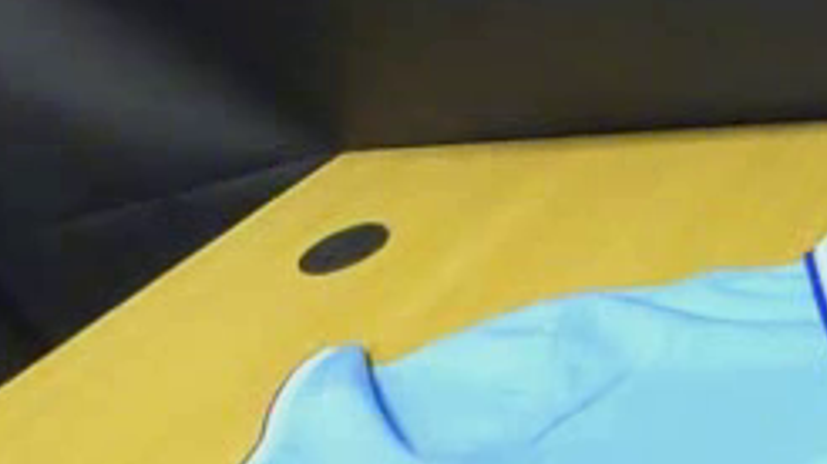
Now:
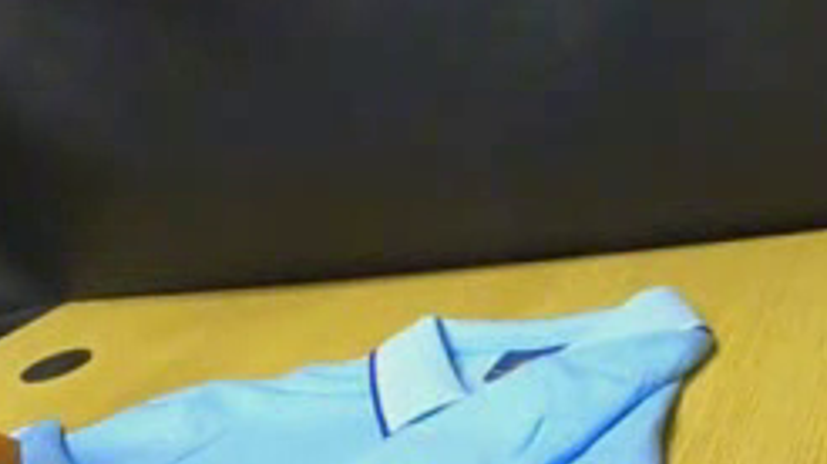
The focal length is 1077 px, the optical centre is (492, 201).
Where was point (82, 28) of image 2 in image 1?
out of view
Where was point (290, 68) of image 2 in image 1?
out of view
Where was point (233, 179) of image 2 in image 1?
[579, 13]
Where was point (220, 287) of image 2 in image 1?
[557, 148]
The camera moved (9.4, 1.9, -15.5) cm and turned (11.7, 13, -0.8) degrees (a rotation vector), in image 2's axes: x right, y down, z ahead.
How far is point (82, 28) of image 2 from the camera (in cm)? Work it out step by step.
Match in image 1: out of view, so can't triangulate
Depth by eye ~ 69.8 cm
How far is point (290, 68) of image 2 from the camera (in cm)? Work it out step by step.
Match in image 1: out of view, so can't triangulate
Depth by eye ~ 66.7 cm
